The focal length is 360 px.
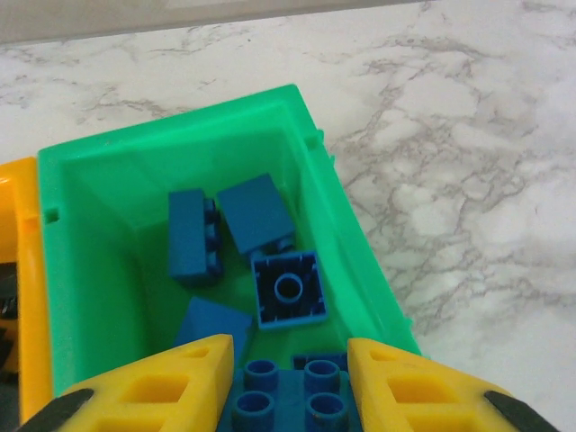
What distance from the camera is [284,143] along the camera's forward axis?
180 millimetres

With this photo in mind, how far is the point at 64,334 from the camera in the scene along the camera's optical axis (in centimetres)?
12.4

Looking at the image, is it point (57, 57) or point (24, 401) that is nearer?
point (24, 401)

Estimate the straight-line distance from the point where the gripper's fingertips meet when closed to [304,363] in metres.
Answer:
0.084

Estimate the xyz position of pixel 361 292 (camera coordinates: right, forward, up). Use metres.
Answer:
(0.027, 0.131, -0.027)

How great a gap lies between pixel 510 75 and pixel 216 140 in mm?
241

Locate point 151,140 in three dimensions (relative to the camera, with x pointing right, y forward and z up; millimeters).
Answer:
(-60, 156, 35)

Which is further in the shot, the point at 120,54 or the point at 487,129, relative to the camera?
the point at 120,54

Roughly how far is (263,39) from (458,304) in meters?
0.245

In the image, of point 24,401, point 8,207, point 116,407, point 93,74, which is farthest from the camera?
point 93,74

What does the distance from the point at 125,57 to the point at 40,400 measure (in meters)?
0.258

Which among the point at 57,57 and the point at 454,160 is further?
the point at 57,57

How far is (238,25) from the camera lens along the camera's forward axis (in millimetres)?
295

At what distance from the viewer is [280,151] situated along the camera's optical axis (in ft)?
0.618

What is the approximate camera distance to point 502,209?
0.226 meters

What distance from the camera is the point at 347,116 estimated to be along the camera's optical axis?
0.256m

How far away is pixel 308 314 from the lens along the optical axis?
163 mm

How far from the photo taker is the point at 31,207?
0.477 ft

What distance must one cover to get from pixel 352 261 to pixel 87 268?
10.7cm

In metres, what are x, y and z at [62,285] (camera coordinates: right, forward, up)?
(-0.084, 0.131, -0.025)

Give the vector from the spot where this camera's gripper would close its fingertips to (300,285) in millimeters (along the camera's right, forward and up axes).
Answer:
(5, 71, 5)

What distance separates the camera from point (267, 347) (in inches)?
7.60

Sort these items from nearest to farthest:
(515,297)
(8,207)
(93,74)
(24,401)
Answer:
(24,401)
(8,207)
(515,297)
(93,74)

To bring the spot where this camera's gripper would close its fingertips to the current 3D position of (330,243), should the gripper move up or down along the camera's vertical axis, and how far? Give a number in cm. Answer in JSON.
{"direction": "up", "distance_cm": 2.6}

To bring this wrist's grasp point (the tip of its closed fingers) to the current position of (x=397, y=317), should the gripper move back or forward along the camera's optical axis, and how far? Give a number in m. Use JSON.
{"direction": "forward", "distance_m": 0.033}

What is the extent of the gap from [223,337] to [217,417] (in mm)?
22

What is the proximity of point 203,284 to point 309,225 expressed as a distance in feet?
0.226
